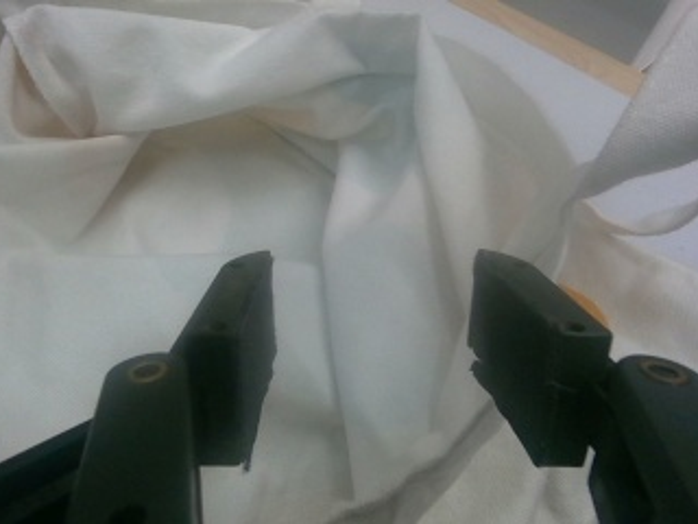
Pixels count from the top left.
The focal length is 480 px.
Estimate the camera's range to pixel (302, 219). Tell me briefly.
Estimated at 23.8 cm.
Camera-to-pixel (387, 346) range? Tell me briefly.
14.7 cm from the camera.
is pixel (46, 245) behind pixel (408, 319) depth-wise
(Y/N)
Y
Please report the distance between the lens and pixel (83, 188). Tell me briefly.
Estimated at 19.6 cm.
